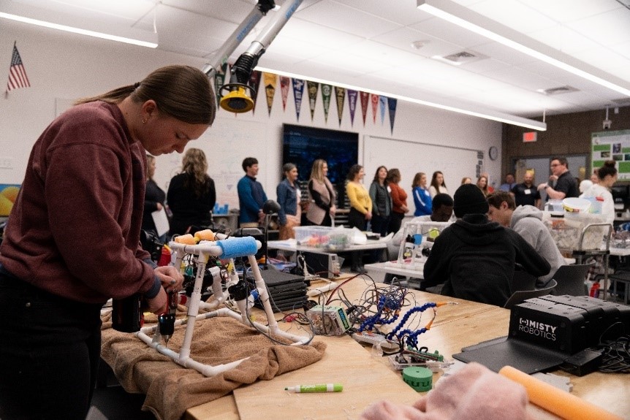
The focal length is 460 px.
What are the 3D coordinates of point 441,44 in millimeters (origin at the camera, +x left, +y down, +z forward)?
(-1457, -1917, 5305)

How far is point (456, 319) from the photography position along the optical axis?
73.2 inches

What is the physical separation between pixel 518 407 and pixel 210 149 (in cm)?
577

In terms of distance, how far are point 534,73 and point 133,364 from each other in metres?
6.73

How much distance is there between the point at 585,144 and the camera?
9.28 meters

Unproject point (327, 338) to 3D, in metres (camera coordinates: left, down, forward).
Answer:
(-0.04, 0.44, 1.57)

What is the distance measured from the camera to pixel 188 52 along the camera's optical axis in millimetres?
5863

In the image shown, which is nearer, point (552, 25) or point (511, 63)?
point (552, 25)

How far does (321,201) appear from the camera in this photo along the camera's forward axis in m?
5.81

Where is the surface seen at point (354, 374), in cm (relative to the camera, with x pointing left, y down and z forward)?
(-11, 45, 125)

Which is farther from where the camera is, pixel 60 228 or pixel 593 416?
pixel 60 228

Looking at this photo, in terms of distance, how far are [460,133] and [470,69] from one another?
10.9 feet

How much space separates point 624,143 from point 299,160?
6.52 m

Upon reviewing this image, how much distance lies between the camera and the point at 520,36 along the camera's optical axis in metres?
4.03

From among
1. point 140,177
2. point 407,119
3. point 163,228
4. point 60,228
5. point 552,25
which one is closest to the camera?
point 60,228

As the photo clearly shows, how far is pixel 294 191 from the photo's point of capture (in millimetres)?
5930

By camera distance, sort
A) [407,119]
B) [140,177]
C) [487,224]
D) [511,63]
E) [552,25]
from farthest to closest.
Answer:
1. [407,119]
2. [511,63]
3. [552,25]
4. [487,224]
5. [140,177]

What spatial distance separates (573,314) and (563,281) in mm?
1568

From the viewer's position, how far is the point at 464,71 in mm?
6465

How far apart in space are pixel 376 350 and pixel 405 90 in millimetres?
5382

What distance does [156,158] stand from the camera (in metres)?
5.48

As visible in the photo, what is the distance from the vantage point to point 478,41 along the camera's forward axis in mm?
5184

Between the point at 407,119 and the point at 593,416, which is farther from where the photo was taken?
the point at 407,119
